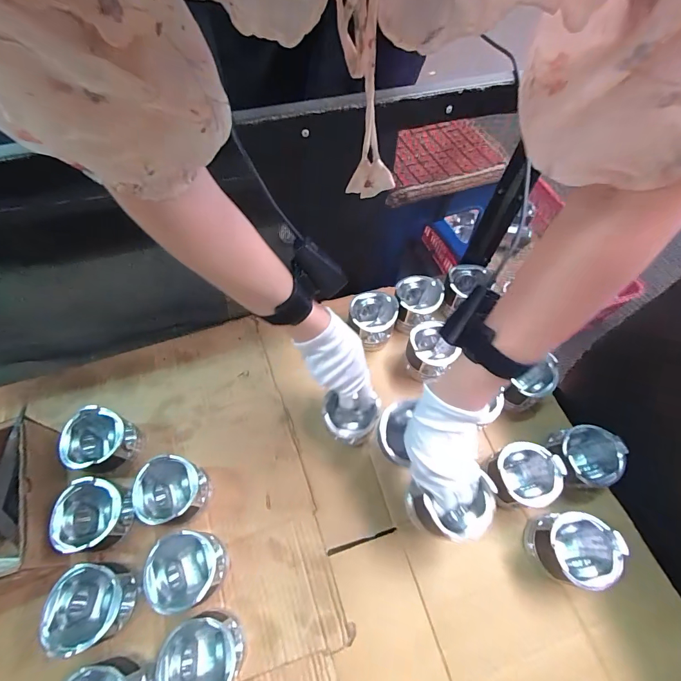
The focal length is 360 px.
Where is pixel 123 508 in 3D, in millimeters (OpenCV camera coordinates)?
(-285, 220, 472)

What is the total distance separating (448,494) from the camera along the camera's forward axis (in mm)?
394

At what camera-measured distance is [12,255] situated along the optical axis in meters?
1.03

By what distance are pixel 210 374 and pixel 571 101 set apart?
588mm

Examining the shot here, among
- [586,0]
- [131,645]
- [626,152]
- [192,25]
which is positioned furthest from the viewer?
[131,645]

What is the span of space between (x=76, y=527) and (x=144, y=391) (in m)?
0.21

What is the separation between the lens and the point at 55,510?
44.7 cm

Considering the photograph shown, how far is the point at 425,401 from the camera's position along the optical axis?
0.39m

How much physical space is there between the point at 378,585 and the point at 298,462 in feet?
0.65

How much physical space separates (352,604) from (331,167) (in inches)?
23.87

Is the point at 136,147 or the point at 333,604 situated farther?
the point at 333,604

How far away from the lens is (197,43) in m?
0.24

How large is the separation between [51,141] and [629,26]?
31.2 centimetres

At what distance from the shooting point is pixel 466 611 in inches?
18.30

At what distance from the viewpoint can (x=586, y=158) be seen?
0.677 ft

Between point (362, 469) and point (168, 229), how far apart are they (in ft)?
1.43

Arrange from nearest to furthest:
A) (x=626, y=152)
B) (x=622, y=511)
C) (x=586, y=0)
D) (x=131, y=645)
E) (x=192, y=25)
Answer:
(x=586, y=0)
(x=626, y=152)
(x=192, y=25)
(x=131, y=645)
(x=622, y=511)

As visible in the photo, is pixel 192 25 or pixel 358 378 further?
pixel 358 378

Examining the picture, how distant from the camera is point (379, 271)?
67.9 centimetres

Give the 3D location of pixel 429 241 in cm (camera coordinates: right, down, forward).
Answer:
(29.1, -32.3, 117.4)

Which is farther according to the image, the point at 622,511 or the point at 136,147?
the point at 622,511

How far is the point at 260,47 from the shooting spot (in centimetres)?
47.9

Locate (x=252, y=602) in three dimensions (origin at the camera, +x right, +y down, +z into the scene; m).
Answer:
(-0.114, 0.341, 0.467)
